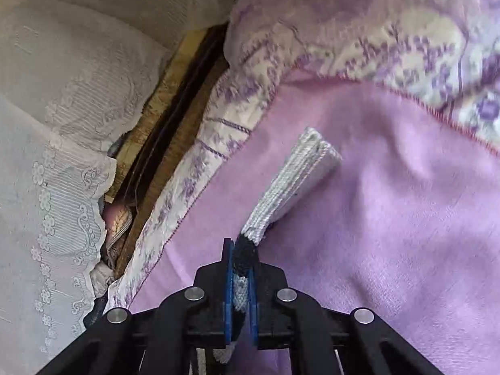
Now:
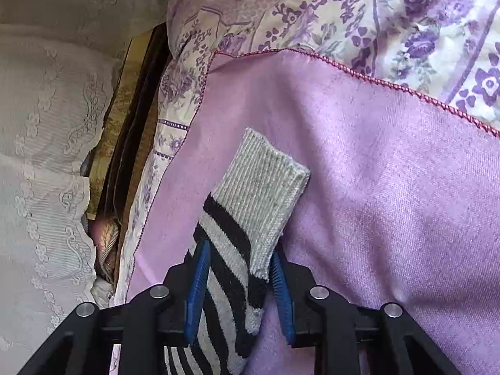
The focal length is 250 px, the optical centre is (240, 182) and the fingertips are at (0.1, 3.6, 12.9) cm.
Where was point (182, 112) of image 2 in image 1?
[245, 116]
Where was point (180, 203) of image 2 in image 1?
[235, 205]
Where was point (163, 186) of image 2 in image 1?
[215, 184]
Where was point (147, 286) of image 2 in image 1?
[178, 284]
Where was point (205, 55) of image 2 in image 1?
[277, 66]
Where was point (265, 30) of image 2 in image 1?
[345, 59]
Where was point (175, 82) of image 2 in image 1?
[237, 85]
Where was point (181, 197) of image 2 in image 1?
[237, 200]
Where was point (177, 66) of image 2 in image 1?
[242, 70]
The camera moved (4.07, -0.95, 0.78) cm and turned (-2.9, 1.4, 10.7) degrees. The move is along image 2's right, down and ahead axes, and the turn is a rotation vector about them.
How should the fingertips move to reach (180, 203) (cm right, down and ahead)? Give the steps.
In image 1: (235, 205)
Lens distortion: small
With the camera's turn undone = (235, 205) rotated by (2.9, -1.4, -10.7) degrees = (232, 193)
Parallax in x = 232 - 180 = 52 px
Pixels from centre = 232 - 240 = -8 px
Depth = (focal length × move right - pixels from centre × move ahead) / parallax = (250 × 4.07 - (-8) × 0.78) / 52 = (1017.5 - (-6.24)) / 52 = 1023.74 / 52 = 19.7 cm
Right of the camera ≈ -4.9 cm
Down from the camera ≈ 1.7 cm
From the fingertips = (right, down, depth) - fingertips = (-4.9, 1.7, 19.7) - (0.1, 3.6, 12.9) = (-5.0, -1.9, 6.8) cm
Between the fingers? no
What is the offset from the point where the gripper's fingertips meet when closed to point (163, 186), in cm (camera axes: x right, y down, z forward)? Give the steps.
In image 1: (215, 184)
Lens distortion: too large to triangulate
Depth ≈ 22.6 cm
Right of the camera ≈ -7.2 cm
Down from the camera ≈ 0.4 cm
From the fingertips = (right, down, depth) - fingertips = (-7.2, 0.4, 22.6) - (0.1, 3.6, 12.9) = (-7.3, -3.2, 9.7) cm
Between the fingers? no
